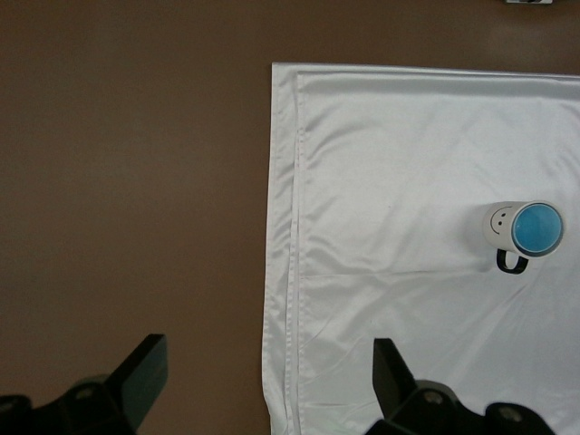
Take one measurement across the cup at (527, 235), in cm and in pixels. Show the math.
Actual span ~ 9.6 cm
Edge pixels: (512, 201), (537, 257)
Span in pixels = sqrt((537 - 512)**2 + (257 - 201)**2) = 61 px
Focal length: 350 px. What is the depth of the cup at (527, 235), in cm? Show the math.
Distance from the camera = focal length * actual span / span in pixels = 350 * 9.6 / 61 = 55.1 cm
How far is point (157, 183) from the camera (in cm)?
61.5
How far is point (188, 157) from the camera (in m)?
0.61
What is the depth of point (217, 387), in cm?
64.5
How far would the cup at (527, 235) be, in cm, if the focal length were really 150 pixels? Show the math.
Distance from the camera = focal length * actual span / span in pixels = 150 * 9.6 / 61 = 23.6 cm
